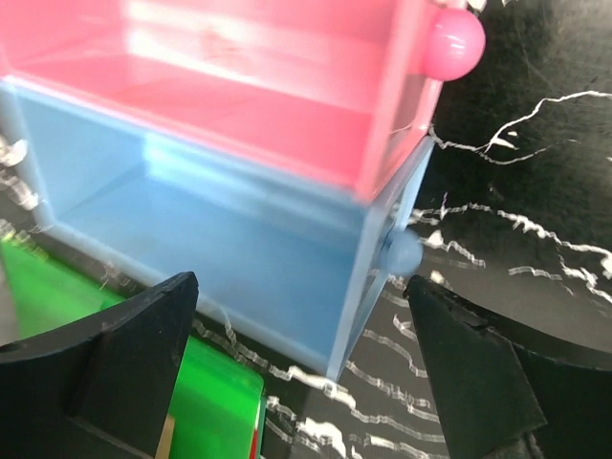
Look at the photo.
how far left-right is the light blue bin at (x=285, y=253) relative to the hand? 1.0 centimeters left, more or less.
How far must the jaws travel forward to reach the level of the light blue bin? Something like 3.4 centimeters.
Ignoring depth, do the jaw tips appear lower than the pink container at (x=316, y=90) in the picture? Yes.
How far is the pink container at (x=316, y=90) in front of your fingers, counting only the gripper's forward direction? About 7.5 centimeters.
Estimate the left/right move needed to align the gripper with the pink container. 0.5 centimeters right or so.
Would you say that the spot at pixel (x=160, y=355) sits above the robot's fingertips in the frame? No.
